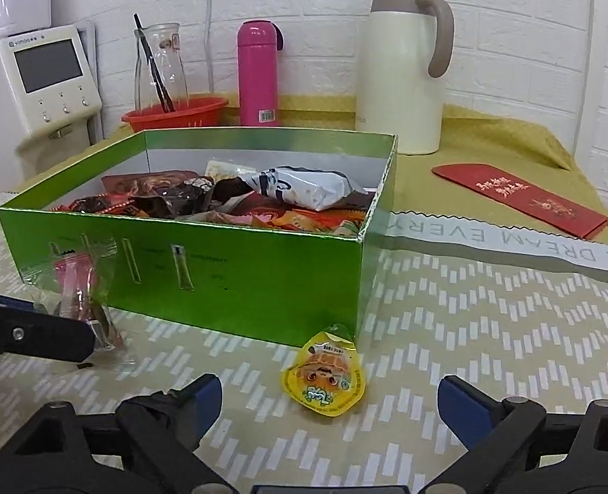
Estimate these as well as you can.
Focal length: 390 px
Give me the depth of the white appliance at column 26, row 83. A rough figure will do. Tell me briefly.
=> Somewhere near 568 millimetres.
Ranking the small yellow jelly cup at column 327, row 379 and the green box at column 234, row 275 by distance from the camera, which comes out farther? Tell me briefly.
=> The green box, by depth.
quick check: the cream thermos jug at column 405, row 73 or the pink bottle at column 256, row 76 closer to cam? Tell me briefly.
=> That's the cream thermos jug.
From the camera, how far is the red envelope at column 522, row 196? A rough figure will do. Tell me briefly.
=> Its depth is about 401 millimetres.
